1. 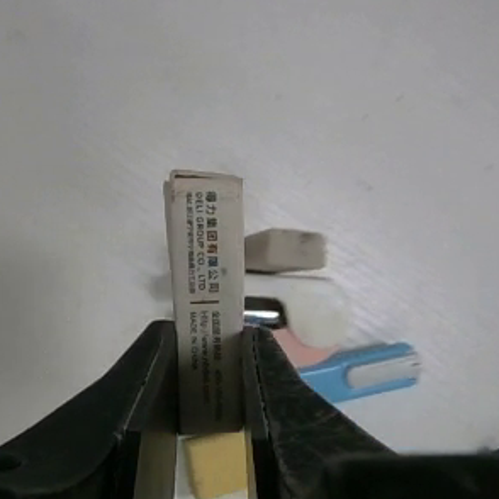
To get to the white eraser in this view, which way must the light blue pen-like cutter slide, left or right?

left

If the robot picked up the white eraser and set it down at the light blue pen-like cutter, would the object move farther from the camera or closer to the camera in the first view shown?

farther

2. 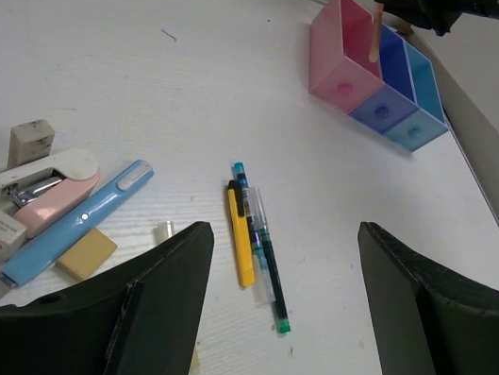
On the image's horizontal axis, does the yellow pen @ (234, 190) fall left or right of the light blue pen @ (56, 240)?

right

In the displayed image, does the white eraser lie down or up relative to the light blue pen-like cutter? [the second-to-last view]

up

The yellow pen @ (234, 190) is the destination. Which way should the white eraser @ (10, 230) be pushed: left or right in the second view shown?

right

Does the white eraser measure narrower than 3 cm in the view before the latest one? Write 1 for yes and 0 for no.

1

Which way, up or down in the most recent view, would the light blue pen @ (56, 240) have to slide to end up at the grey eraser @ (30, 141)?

up

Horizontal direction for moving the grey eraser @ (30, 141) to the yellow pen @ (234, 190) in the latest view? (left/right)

right

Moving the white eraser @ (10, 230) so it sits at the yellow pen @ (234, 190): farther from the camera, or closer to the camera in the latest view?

farther

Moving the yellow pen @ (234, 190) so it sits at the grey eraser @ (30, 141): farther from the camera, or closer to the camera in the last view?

closer

